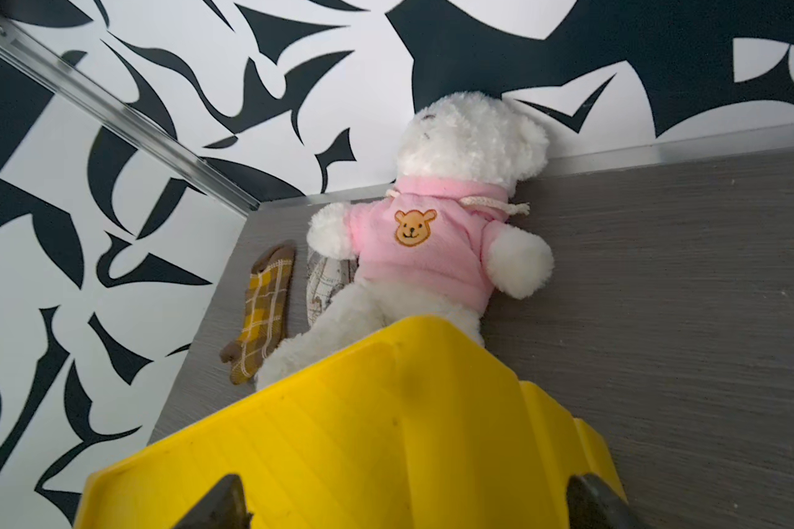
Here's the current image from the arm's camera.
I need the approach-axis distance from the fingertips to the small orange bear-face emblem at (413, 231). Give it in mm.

252 mm

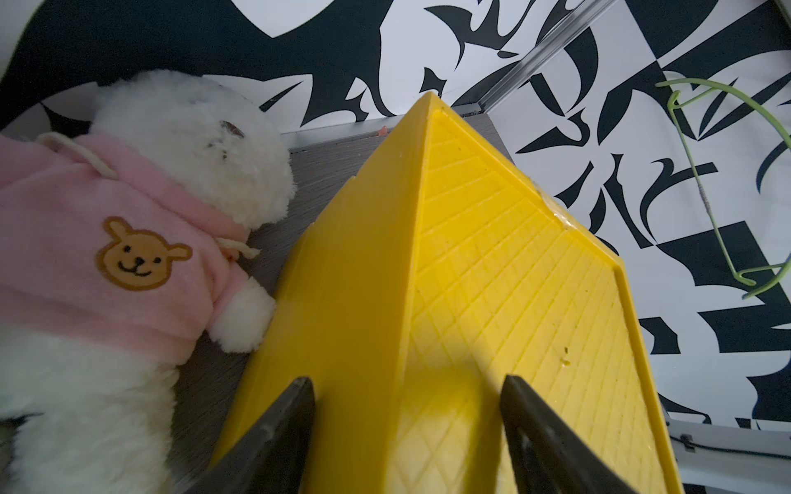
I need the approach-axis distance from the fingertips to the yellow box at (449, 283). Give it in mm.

24 mm

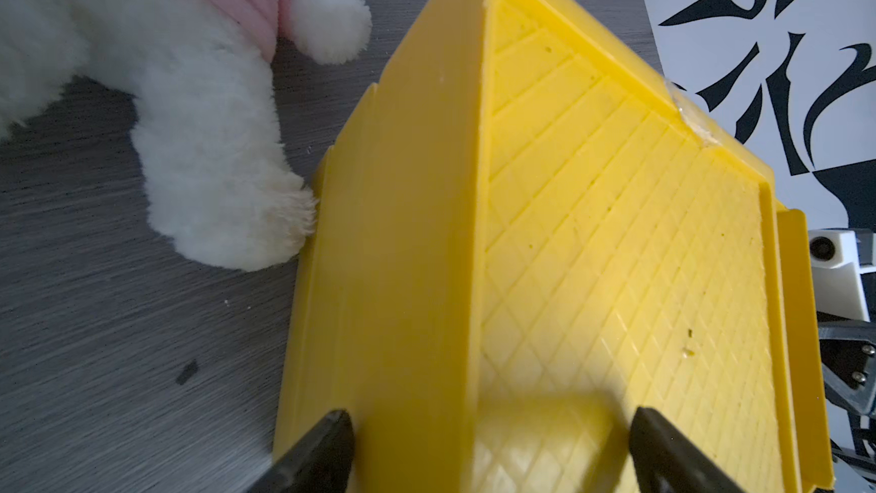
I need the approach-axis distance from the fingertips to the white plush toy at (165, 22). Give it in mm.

124 mm

